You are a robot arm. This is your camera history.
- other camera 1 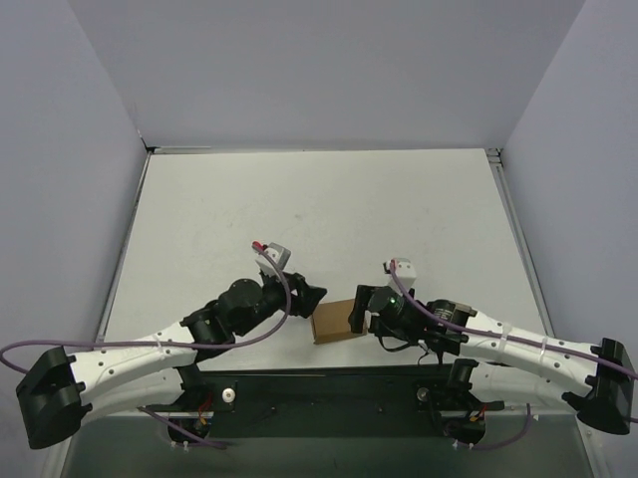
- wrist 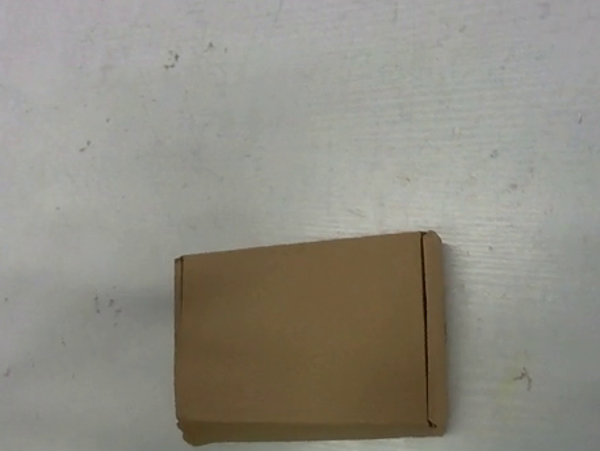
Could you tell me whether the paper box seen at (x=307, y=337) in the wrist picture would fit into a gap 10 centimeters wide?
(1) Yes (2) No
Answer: 1
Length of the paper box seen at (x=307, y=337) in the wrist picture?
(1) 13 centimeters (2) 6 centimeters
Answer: 1
